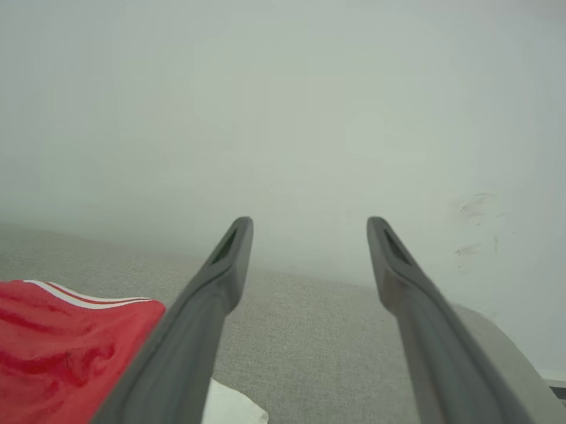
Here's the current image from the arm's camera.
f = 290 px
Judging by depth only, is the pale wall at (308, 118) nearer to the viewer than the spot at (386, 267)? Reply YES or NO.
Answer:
NO
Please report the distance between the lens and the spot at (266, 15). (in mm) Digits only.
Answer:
479
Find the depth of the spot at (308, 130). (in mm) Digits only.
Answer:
529
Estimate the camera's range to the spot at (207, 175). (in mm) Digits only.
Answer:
585
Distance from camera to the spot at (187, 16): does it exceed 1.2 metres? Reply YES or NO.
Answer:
NO
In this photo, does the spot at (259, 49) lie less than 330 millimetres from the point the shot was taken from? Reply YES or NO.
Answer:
NO
